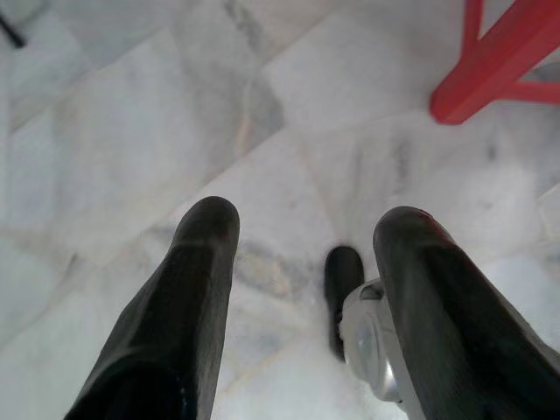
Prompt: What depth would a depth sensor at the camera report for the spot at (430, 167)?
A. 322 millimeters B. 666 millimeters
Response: B.

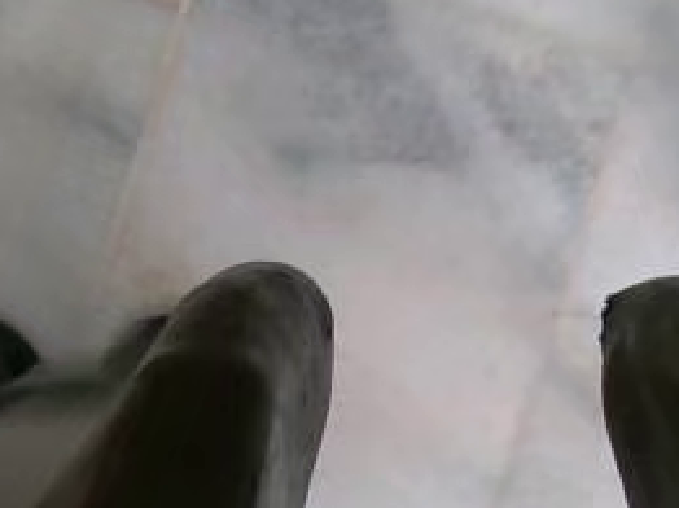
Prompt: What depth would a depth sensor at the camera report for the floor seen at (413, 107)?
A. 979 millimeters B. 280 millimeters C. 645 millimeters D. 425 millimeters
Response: C.

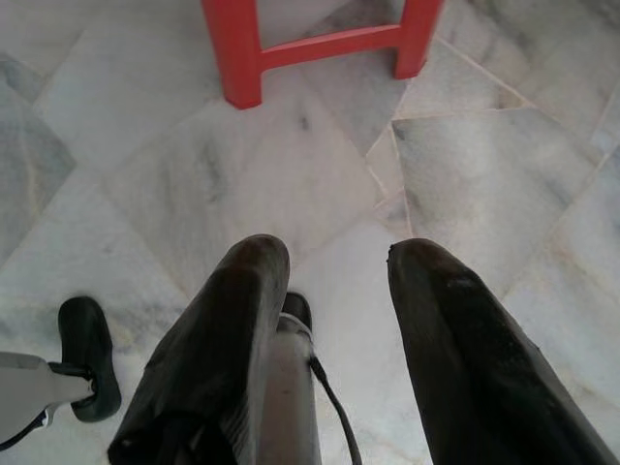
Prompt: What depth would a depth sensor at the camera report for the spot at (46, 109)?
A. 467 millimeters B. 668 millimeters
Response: B.

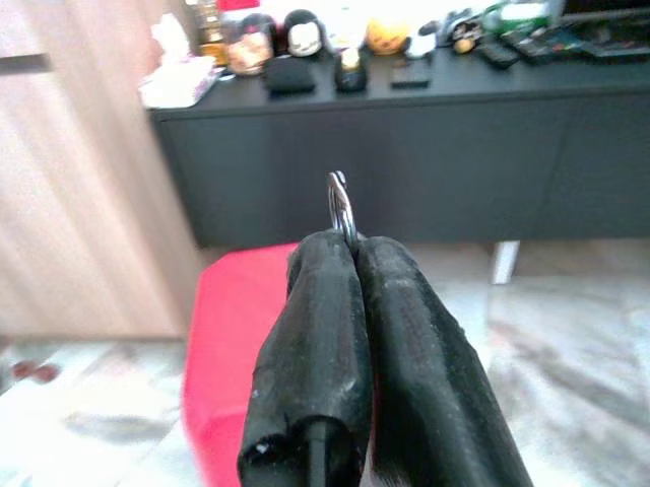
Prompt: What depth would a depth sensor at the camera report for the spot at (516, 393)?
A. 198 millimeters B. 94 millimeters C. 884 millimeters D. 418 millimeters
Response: C.

